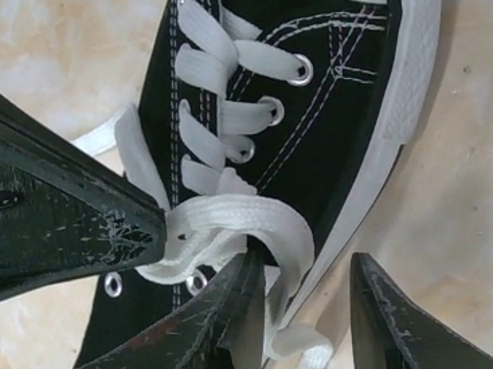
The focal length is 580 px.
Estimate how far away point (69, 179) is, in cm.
12.3
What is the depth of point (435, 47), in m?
0.174
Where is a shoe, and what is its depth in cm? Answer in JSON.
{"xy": [265, 133], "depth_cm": 18.2}
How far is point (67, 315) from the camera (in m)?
0.260
